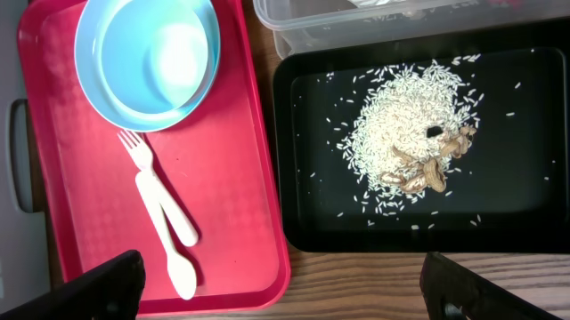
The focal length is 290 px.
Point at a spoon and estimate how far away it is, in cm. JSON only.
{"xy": [181, 268], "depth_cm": 33.4}
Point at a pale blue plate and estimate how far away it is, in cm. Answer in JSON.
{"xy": [137, 100], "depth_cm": 32.8}
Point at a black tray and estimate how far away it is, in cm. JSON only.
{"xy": [517, 155], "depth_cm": 26.2}
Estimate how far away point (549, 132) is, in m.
0.256
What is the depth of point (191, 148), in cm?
33.4
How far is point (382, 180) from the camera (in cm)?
28.7
